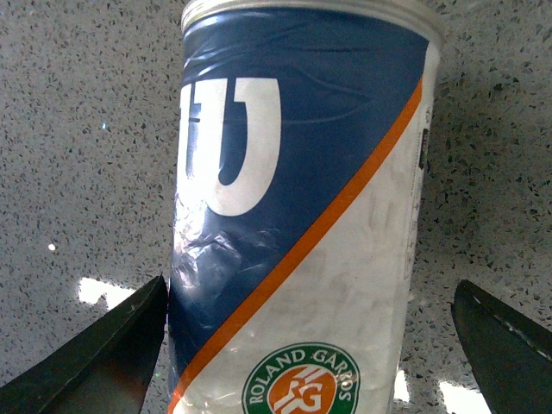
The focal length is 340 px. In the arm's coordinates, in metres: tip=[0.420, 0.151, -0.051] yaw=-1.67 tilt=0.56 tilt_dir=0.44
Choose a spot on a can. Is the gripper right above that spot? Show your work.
Can: at (302, 198)
Going straight down, the gripper lands at: (303, 288)
Offset right in the picture ≈ 0.004 m
Offset up in the picture ≈ 0.027 m
Picture right, in the arm's axes = (cos(yaw), sin(yaw)) = (cos(-1.67), sin(-1.67)) = (-0.099, -0.995)
Picture up, in the arm's axes = (-sin(yaw), cos(yaw)) = (0.995, -0.099)
Move = offset right × picture right + offset up × picture up = 0.004 × (-0.099, -0.995) + 0.027 × (0.995, -0.099) = (0.026, -0.007) m
Goal = tip + move = (0.420, 0.151) + (0.026, -0.007) = (0.446, 0.144) m
Distance to move = √(0.026² + (-0.007)²) = 0.027 m
Lined up (within 0.02 m)? 0.027 ≥ 0.02, so no
